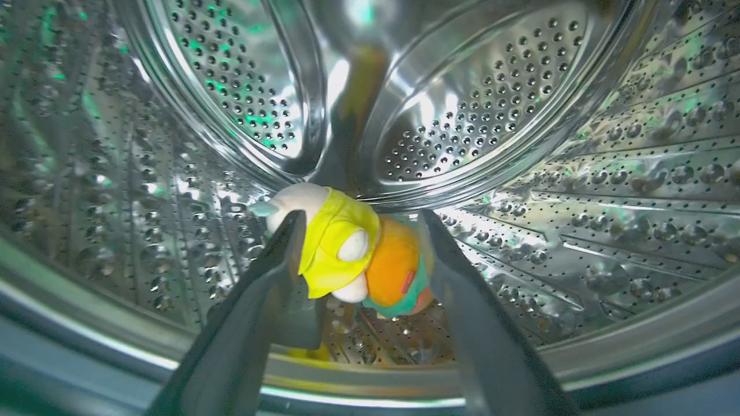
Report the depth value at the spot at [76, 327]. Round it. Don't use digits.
Twelve centimetres.

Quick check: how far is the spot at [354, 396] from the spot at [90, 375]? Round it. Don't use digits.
Twelve centimetres.

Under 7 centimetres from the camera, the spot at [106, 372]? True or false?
False.

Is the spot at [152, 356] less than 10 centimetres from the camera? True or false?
False.

